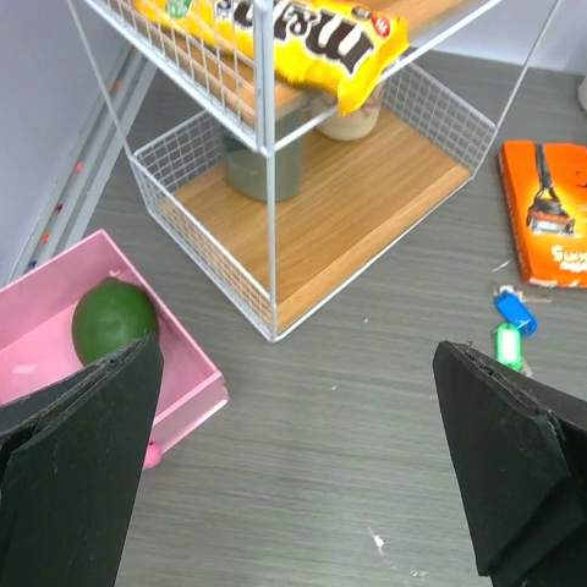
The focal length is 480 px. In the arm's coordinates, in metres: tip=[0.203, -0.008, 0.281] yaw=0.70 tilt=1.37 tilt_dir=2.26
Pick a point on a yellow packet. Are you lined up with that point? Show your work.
Yellow packet: at (334, 48)
Where the gripper would land if it went straight down: (284, 478)
Offset right in the picture ≈ 0.013 m
Offset up in the picture ≈ 0.149 m
Picture right, in the arm's axes = (cos(yaw), sin(yaw)) = (cos(0.70), sin(0.70)) = (0.765, 0.644)
Picture up, in the arm's axes = (-sin(yaw), cos(yaw)) = (-0.644, 0.765)
Move = offset right × picture right + offset up × picture up = 0.013 × (0.765, 0.644) + 0.149 × (-0.644, 0.765) = (-0.086, 0.122) m
New position = tip + move = (0.203, -0.008) + (-0.086, 0.122) = (0.117, 0.114) m
Distance to move = √((-0.086)² + 0.122²) = 0.149 m
Lined up (within 0.02 m)? 0.149 ≥ 0.02, so no
